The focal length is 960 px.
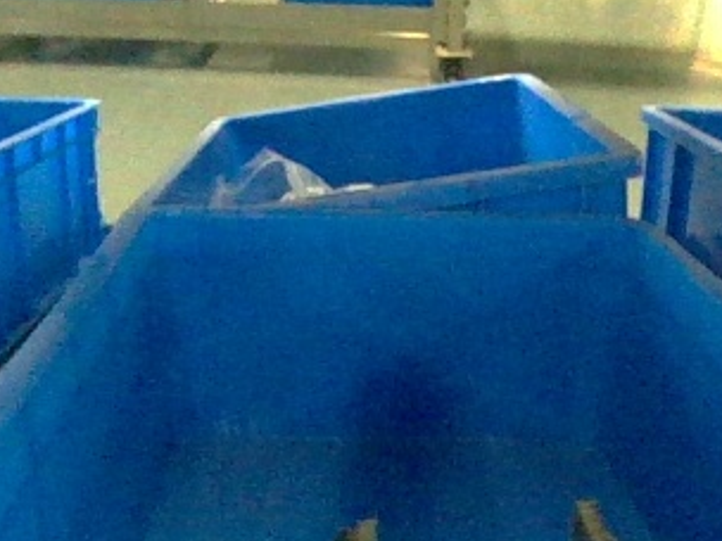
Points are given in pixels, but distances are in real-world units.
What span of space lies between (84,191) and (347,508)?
0.575 meters

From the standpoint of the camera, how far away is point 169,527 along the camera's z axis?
1.796ft

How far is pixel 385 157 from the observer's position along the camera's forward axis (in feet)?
3.393

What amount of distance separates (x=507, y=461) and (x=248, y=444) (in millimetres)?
171

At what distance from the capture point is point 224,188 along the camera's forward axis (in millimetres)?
922

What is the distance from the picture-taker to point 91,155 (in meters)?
1.041

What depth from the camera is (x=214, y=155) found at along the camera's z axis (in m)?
0.955

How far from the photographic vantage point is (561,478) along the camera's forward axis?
59.0cm

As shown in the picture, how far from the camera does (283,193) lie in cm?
84.3

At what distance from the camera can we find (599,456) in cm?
61.2

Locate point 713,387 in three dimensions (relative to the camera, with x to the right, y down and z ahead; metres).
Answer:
(0.171, 0.057, 0.458)

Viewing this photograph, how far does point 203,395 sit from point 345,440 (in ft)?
0.326

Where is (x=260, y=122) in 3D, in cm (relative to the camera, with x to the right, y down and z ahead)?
(-10.8, -15.7, 105.3)

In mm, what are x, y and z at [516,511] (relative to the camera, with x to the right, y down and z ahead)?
(93, 145, 563)

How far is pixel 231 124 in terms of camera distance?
1063mm

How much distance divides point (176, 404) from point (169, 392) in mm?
12

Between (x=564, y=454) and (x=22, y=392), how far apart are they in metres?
0.381
